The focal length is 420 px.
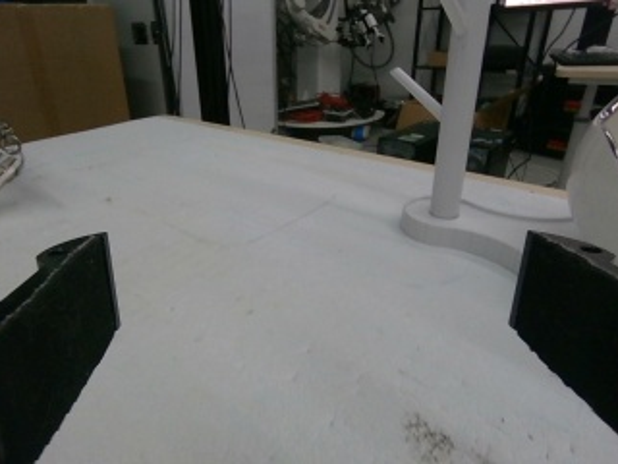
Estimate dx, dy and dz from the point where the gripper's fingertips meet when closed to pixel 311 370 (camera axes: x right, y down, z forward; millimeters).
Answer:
(3, 57, 80)

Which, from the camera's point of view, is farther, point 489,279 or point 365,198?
point 365,198

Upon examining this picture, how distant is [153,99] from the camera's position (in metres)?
2.157

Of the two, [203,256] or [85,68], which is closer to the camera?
[203,256]

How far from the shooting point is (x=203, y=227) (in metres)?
0.323

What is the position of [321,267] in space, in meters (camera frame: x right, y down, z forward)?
(0.007, 0.023, 0.271)

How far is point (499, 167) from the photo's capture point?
5.678 feet

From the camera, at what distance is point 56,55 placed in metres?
1.688

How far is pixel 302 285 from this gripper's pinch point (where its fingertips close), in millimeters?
143

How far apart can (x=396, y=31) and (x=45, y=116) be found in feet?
8.220

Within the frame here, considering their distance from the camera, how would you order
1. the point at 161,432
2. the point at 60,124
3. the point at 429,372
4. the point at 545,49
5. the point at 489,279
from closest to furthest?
the point at 161,432
the point at 429,372
the point at 489,279
the point at 60,124
the point at 545,49

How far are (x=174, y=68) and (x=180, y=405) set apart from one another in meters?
1.424

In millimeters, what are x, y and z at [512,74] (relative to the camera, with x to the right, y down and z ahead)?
(1258, -981, 2733)

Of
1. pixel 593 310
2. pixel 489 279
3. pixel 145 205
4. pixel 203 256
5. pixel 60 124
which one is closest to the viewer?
pixel 593 310

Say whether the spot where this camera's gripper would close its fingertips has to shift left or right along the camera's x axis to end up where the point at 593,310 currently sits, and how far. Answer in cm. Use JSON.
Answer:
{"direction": "right", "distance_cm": 5.3}

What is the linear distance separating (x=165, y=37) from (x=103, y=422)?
1429 millimetres

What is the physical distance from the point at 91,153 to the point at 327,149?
30.5 centimetres

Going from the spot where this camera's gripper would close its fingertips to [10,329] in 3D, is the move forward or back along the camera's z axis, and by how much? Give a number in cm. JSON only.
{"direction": "back", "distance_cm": 5.9}

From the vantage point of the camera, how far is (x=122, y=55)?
7.076ft

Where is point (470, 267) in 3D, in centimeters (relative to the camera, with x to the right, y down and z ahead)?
(10.0, 2.2, 27.3)

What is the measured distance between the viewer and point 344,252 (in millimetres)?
288

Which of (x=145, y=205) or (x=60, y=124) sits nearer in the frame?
(x=145, y=205)

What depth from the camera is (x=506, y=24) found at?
2.726m

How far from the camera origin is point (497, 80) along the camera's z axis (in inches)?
110.35

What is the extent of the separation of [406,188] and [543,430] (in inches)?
9.99

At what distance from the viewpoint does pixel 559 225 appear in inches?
11.75
